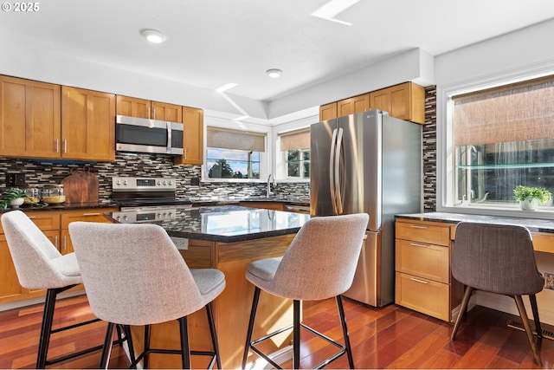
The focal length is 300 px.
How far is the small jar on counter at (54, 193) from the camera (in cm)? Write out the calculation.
Edge pixels: (41, 195), (65, 195)
True size ~ 25.5 cm
Size in pixels = 65 - 41 = 24 px
Distance from the camera = focal length * true size / size in pixels = 300 * 25.5 / 24 = 318.8 cm
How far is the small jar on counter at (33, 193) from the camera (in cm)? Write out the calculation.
Edge pixels: (31, 184), (31, 204)
True size ~ 21.4 cm
Size in pixels = 204 - 184 = 20 px
Distance from the camera = focal length * true size / size in pixels = 300 * 21.4 / 20 = 321.0 cm
